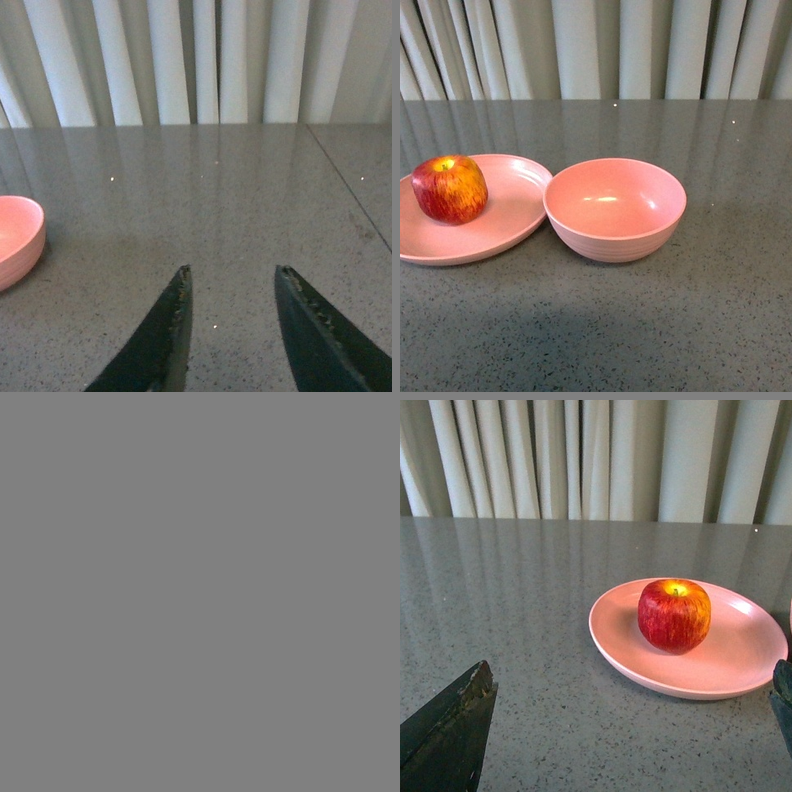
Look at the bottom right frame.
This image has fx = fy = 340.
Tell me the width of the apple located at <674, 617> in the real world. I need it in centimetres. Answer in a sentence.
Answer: Edge to edge, the apple located at <674, 617> spans 6.8 cm.
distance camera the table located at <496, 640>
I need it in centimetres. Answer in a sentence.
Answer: The photo places the table located at <496, 640> at a depth of 36.0 cm.
